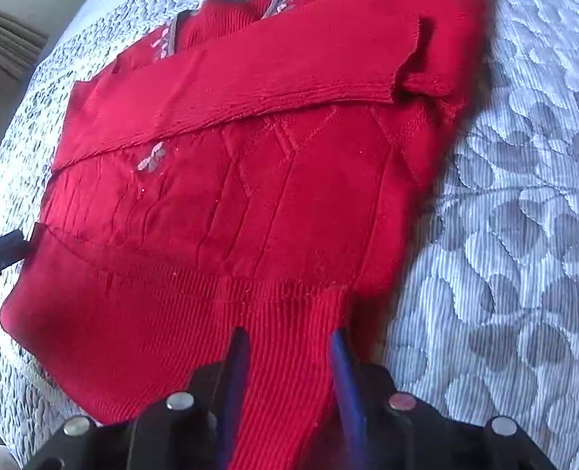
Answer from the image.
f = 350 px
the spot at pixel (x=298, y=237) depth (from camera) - 19.1 centimeters
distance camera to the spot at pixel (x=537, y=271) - 12.7 centimeters
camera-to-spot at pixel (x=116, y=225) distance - 26.6 centimeters
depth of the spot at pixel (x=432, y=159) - 16.8 centimeters
